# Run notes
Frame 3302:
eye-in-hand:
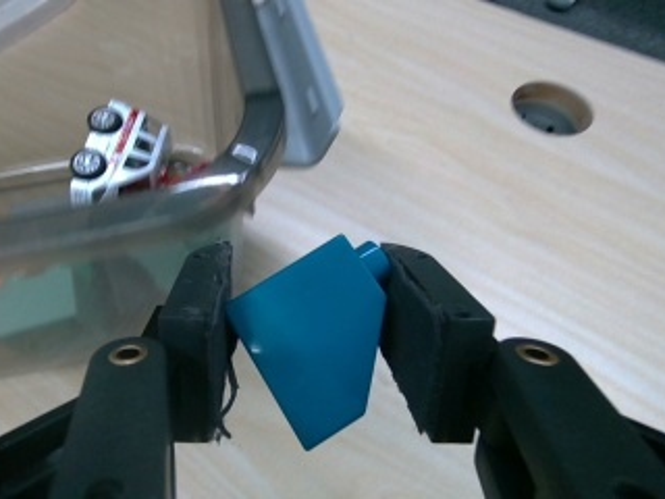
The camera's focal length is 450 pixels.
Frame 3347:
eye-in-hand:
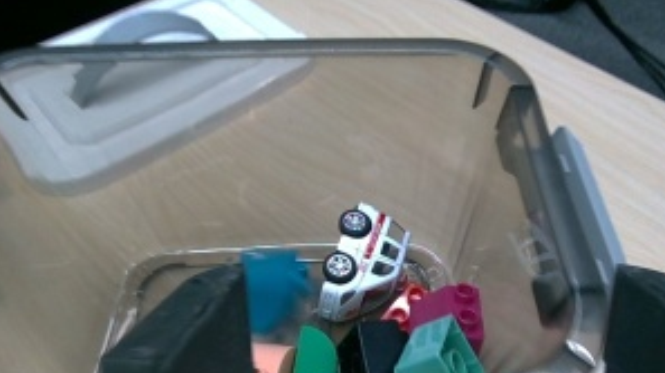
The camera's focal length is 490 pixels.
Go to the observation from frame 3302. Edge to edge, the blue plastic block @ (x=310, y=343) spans 1.1 in.
